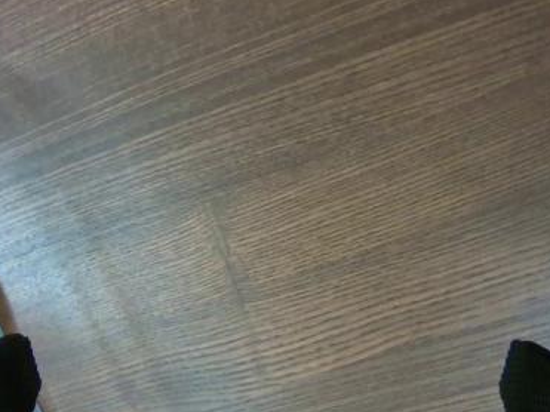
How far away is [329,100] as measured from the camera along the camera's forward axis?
0.236 m

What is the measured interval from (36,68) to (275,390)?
213 mm

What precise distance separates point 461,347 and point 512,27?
15.4 cm

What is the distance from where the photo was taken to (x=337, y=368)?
9.62 inches

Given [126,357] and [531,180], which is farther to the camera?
[126,357]

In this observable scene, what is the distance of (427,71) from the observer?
0.752ft

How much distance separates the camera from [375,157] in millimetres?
235

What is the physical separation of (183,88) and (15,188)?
0.109 meters

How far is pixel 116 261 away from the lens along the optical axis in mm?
256

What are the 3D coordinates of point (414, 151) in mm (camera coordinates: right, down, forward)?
(67, -26, 232)

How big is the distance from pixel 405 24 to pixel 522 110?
6.9cm

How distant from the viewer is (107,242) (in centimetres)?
25.6

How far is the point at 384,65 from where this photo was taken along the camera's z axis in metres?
0.232

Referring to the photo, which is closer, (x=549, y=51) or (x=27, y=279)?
(x=549, y=51)

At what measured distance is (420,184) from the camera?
9.18 inches

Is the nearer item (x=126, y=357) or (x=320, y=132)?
(x=320, y=132)

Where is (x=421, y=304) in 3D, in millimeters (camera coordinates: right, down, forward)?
(71, 48, 237)

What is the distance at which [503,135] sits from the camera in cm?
22.7

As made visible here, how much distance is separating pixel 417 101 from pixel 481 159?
1.60 inches

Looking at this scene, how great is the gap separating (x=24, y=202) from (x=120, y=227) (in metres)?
0.058

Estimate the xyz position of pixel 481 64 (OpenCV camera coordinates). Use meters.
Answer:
(0.098, -0.067, 0.226)
